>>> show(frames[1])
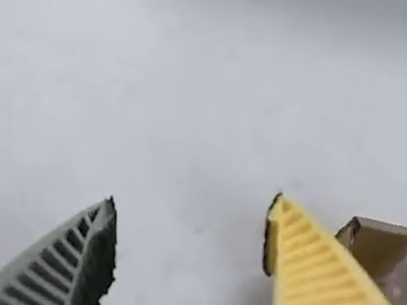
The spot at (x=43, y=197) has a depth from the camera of 256 mm.
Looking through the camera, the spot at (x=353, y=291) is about 100 mm away.
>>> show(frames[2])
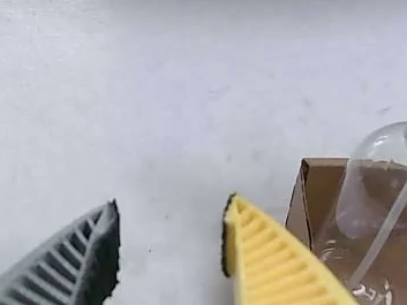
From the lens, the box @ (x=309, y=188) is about 220 mm away.
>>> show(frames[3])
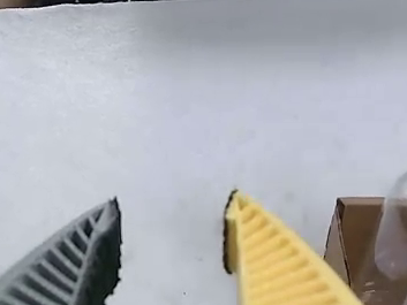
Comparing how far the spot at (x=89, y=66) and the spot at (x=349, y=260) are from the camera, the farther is the spot at (x=89, y=66).
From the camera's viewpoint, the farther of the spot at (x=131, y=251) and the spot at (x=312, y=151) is the spot at (x=312, y=151).
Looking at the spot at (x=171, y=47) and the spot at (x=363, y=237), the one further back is the spot at (x=171, y=47).
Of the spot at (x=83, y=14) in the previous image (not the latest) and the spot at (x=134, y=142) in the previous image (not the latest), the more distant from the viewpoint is the spot at (x=83, y=14) in the previous image (not the latest).
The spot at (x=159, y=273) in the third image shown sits 257 mm from the camera.
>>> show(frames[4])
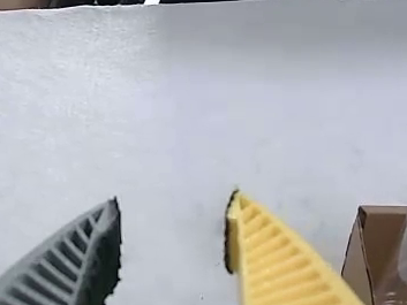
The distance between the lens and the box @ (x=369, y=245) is 220 mm.
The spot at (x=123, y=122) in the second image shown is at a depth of 298 mm.
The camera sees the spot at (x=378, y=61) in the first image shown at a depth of 348 mm.
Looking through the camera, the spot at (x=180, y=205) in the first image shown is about 269 mm away.
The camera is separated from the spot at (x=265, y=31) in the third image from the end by 353 mm.
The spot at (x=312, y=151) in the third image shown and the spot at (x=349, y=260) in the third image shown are 103 mm apart.
